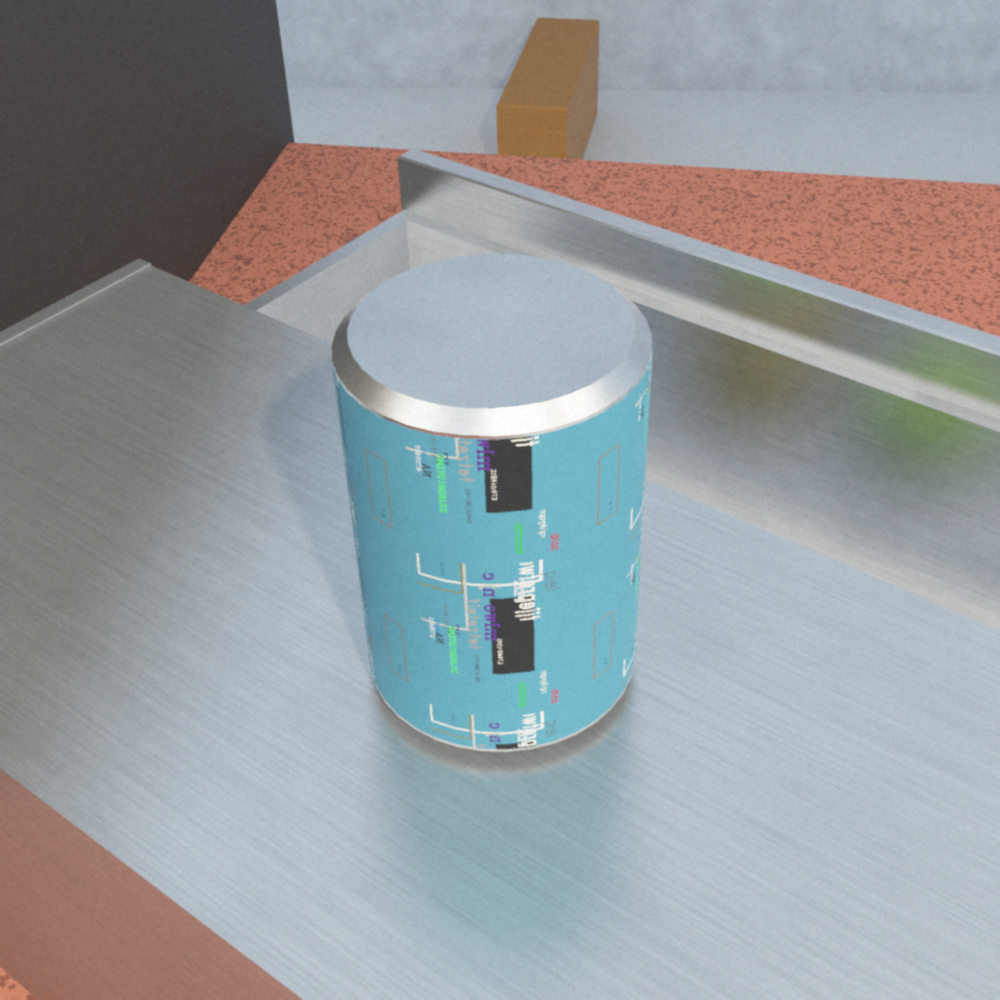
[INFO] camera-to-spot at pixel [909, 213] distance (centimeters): 91.7
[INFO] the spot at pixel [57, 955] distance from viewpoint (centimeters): 42.3
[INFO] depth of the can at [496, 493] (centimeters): 29.0
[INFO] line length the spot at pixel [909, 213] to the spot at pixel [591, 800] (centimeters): 69.0
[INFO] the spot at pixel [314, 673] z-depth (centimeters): 37.4
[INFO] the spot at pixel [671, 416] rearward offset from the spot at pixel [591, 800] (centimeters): 27.9
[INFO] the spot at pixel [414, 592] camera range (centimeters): 31.7
